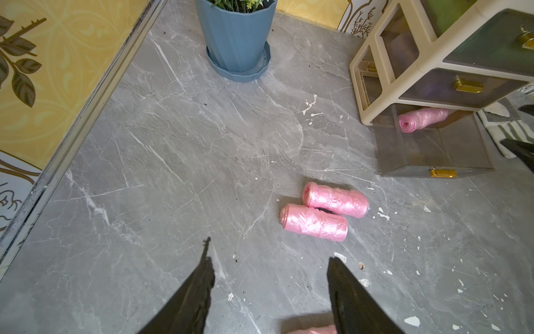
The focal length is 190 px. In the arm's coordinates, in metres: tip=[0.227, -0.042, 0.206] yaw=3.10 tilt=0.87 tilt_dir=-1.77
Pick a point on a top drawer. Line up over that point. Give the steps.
Top drawer: pixel (488, 48)
Spot straight below the gripper: (243, 251)
Offset right in the image ≈ 0.283 m
Offset up in the image ≈ 0.223 m
Image right, in the arm's axes = (cos(yaw), sin(yaw)) = (cos(3.10), sin(3.10)) = (-0.999, 0.042)
Image up, in the arm's axes = (-sin(yaw), cos(yaw)) = (-0.042, -0.999)
Move = offset right · image right + offset up · image up = 0.283 · (-0.999, 0.042) + 0.223 · (-0.042, -0.999) = (-0.292, -0.211) m
Goal = tip + move = (0.227, -0.042) + (-0.292, -0.211) = (-0.065, -0.253) m
Distance to move = √((-0.292)² + (-0.211)²) = 0.360 m
Lined up already (within 0.02 m)? 0.360 ≥ 0.02, so no
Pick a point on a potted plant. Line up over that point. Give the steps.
Potted plant: pixel (236, 22)
Spot straight below the gripper: (243, 251)
Offset right in the image ≈ -0.033 m
Offset up in the image ≈ 0.291 m
Image right, in the arm's axes = (cos(yaw), sin(yaw)) = (cos(3.10), sin(3.10)) = (-0.999, 0.042)
Image up, in the arm's axes = (-sin(yaw), cos(yaw)) = (-0.042, -0.999)
Move = offset right · image right + offset up · image up = -0.033 · (-0.999, 0.042) + 0.291 · (-0.042, -0.999) = (0.021, -0.292) m
Goal = tip + move = (0.227, -0.042) + (0.021, -0.292) = (0.248, -0.334) m
Distance to move = √(0.021² + (-0.292)²) = 0.293 m
Lined up already (within 0.02 m)? 0.293 ≥ 0.02, so no
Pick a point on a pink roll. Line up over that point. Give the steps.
Pink roll: pixel (303, 219)
Spot straight below the gripper: (243, 251)
Offset right in the image ≈ 0.084 m
Offset up in the image ≈ 0.041 m
Image right, in the arm's axes = (cos(yaw), sin(yaw)) = (cos(3.10), sin(3.10)) = (-0.999, 0.042)
Image up, in the arm's axes = (-sin(yaw), cos(yaw)) = (-0.042, -0.999)
Move = offset right · image right + offset up · image up = 0.084 · (-0.999, 0.042) + 0.041 · (-0.042, -0.999) = (-0.086, -0.037) m
Goal = tip + move = (0.227, -0.042) + (-0.086, -0.037) = (0.141, -0.079) m
Distance to move = √((-0.086)² + (-0.037)²) = 0.094 m
Lined up already (within 0.02 m)? 0.094 ≥ 0.02, so no
